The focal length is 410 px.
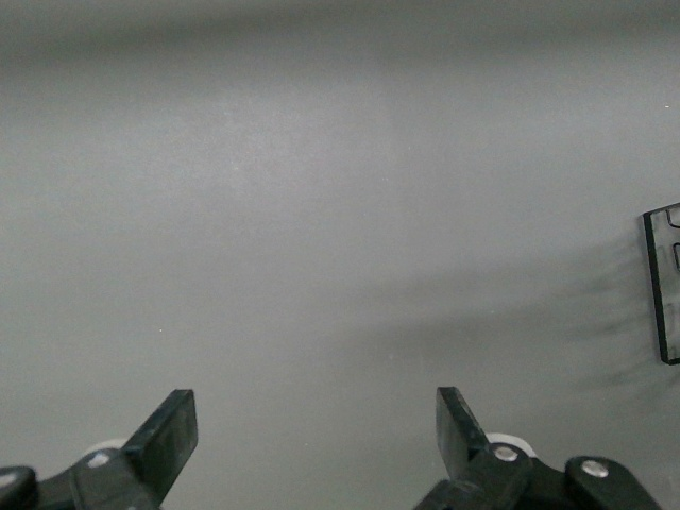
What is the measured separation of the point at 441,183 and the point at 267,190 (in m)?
0.234

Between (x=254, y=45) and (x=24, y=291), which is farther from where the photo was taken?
(x=24, y=291)

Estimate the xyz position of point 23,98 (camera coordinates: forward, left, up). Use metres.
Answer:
(0.530, 0.414, 0.209)

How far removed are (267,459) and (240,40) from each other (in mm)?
585

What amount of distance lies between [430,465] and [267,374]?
28.2 centimetres

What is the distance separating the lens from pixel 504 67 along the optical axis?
53.3 centimetres

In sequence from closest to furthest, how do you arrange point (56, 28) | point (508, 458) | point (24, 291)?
point (508, 458) → point (56, 28) → point (24, 291)

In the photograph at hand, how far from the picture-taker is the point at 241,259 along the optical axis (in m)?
0.566

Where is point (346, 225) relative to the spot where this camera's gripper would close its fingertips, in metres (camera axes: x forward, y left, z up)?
(0.396, -0.015, 0.108)

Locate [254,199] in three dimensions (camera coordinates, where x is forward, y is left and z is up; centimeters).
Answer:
(55.4, 11.9, 8.1)

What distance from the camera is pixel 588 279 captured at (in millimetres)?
576

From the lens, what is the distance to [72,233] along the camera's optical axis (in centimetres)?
55.7

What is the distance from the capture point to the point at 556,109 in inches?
21.32

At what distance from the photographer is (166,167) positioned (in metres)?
0.545

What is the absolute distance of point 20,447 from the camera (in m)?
0.603

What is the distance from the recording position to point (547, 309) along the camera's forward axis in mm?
582

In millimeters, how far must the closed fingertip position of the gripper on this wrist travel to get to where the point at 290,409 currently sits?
467

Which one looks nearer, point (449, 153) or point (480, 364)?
point (449, 153)

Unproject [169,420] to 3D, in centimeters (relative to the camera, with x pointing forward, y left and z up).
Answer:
(12.9, 5.5, -5.1)

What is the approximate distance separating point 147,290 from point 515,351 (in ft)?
1.736

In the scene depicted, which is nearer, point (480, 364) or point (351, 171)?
point (351, 171)

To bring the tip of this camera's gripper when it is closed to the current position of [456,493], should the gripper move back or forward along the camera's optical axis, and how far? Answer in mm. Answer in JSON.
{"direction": "back", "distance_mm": 80}

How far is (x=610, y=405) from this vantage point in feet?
1.983

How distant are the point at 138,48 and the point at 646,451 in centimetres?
91.6

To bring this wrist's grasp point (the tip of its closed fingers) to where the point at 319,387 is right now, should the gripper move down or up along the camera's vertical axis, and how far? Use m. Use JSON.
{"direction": "down", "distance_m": 0.122}

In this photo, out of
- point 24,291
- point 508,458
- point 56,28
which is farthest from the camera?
point 24,291

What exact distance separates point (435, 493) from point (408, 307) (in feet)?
1.638
